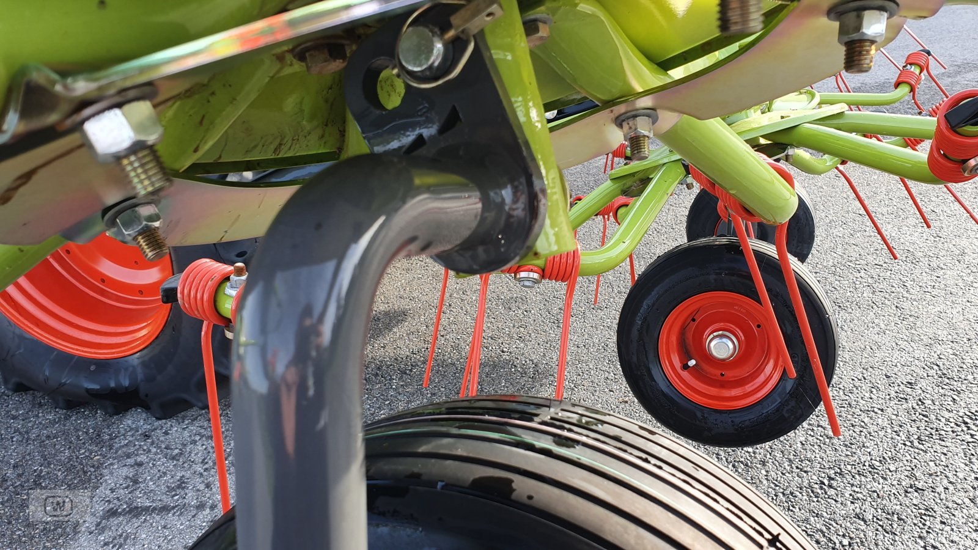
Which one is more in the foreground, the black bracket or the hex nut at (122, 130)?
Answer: The hex nut.
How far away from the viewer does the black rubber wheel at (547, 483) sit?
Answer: 44.0 cm.
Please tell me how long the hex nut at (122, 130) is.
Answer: 3.0 cm.
